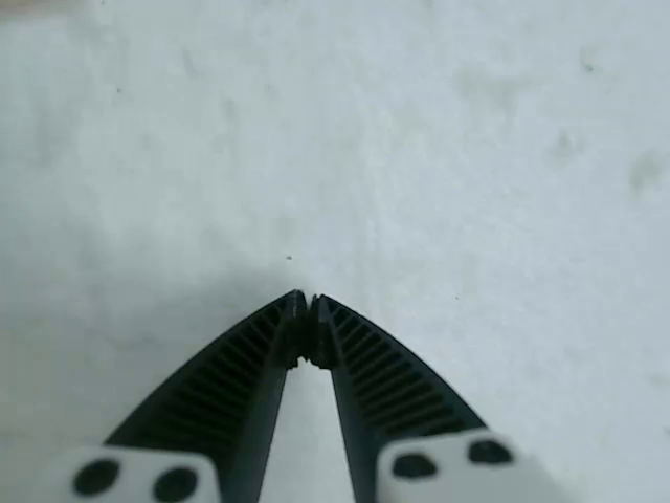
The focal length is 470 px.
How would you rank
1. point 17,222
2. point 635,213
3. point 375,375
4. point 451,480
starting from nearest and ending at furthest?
point 451,480 → point 375,375 → point 17,222 → point 635,213

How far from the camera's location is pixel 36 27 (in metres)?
0.12

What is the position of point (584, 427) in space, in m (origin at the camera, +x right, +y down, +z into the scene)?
(0.078, 0.056, 0.146)

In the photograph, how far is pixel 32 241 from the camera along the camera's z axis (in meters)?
0.12

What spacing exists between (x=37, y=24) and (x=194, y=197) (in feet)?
0.19

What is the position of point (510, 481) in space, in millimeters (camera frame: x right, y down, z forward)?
(27, 35, 71)

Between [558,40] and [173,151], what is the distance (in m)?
0.12

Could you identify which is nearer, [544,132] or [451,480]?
[451,480]

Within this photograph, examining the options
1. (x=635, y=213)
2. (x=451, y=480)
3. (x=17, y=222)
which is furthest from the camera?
(x=635, y=213)

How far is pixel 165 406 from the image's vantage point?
0.09 meters

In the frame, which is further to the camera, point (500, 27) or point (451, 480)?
point (500, 27)

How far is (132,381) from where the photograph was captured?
124mm

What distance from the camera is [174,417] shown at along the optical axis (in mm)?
85

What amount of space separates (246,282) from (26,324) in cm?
5.5

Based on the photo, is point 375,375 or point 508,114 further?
point 508,114

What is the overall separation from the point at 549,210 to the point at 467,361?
52mm

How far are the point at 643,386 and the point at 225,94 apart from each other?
155 mm

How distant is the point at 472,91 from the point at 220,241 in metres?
0.09

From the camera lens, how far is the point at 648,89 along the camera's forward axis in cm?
15.3

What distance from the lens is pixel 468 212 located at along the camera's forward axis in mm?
141

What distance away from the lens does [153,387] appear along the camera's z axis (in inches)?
4.89

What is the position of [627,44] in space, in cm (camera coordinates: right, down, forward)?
(9.5, -6.4, 15.2)

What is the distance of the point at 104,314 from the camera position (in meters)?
0.12
